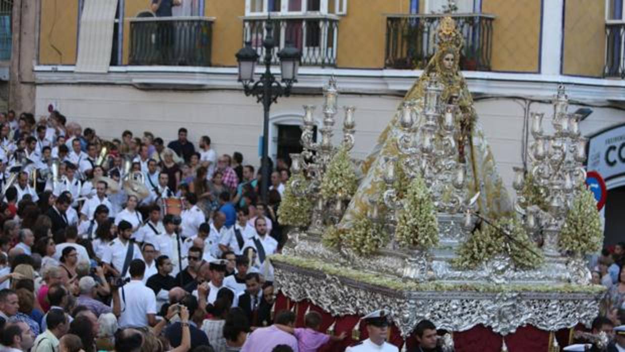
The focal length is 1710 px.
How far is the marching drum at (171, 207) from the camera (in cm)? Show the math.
Opposite edges: (163, 206), (182, 206)
Real size ~ 25.1 cm
Apparent size = 182 - 163 = 19 px
Depth = focal length * real size / apparent size = 1710 * 25.1 / 19 = 2259.0 cm
